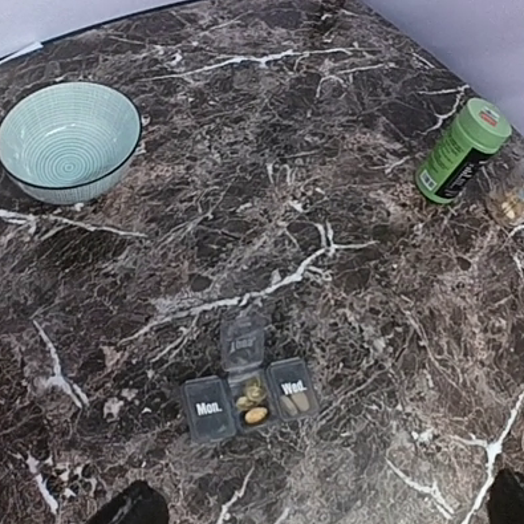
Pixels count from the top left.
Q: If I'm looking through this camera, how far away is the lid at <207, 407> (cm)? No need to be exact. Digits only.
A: 26
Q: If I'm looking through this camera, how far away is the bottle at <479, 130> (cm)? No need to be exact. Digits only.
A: 37
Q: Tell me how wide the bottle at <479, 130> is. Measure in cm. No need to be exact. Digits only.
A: 5
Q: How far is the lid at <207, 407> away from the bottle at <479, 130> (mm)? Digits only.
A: 311
